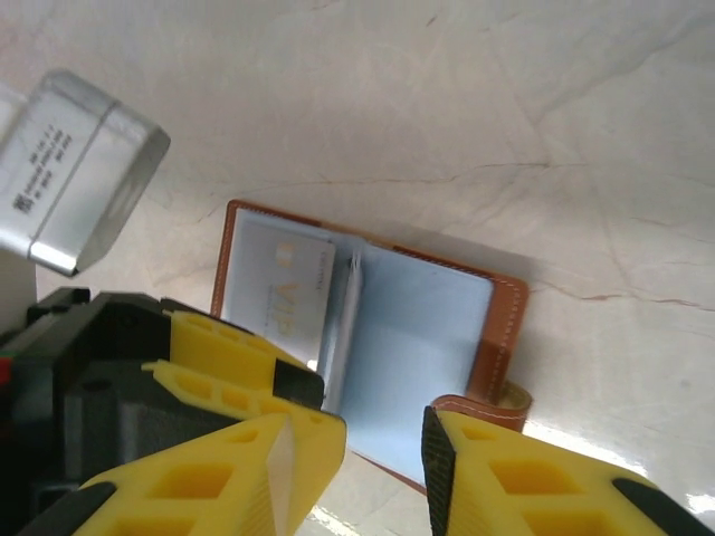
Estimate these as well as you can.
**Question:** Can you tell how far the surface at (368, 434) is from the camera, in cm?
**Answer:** Somewhere near 20.2 centimetres.

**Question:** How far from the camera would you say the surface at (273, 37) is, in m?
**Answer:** Roughly 0.215 metres from the viewpoint.

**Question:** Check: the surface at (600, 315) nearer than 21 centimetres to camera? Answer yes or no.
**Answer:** yes

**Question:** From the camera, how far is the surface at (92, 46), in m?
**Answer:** Close to 0.279 metres.

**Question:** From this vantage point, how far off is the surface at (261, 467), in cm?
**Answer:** The surface at (261, 467) sits about 6.7 centimetres away.

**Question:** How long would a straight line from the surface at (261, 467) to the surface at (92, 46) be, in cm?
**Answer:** My estimate is 31.4 centimetres.

